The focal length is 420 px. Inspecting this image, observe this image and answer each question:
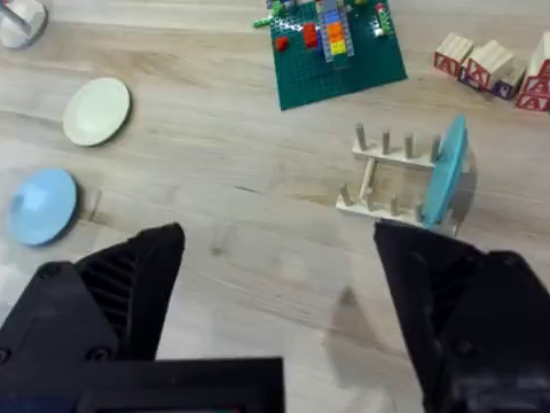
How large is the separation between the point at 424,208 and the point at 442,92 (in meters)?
0.158

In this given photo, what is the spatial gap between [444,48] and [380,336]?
1.063ft

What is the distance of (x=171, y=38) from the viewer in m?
0.640

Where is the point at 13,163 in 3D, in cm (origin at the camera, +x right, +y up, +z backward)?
(-40.9, 6.7, -65.3)

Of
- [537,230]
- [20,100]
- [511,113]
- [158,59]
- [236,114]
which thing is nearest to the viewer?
[537,230]

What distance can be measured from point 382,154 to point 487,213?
124mm

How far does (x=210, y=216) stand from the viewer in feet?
1.717

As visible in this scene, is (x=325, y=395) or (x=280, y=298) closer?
(x=325, y=395)

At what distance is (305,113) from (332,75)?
0.198 ft

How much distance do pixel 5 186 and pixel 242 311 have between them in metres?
0.440

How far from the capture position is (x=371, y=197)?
1.533ft

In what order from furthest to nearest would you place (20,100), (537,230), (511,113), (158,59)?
(20,100) → (158,59) → (511,113) → (537,230)

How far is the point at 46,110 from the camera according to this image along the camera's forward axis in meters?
0.669

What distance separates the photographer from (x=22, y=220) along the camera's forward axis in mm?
606

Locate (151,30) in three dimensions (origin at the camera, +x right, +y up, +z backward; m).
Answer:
(-0.194, 0.278, -0.657)

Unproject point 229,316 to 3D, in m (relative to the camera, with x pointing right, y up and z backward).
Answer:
(-0.051, -0.124, -0.476)

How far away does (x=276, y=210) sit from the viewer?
50.0 cm

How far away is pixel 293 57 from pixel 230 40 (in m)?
0.108

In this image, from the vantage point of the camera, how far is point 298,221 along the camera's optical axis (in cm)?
48.8

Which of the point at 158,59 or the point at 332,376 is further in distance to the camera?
the point at 158,59

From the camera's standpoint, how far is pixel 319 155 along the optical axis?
19.93 inches

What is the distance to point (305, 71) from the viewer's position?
0.545 m

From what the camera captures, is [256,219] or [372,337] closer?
[372,337]
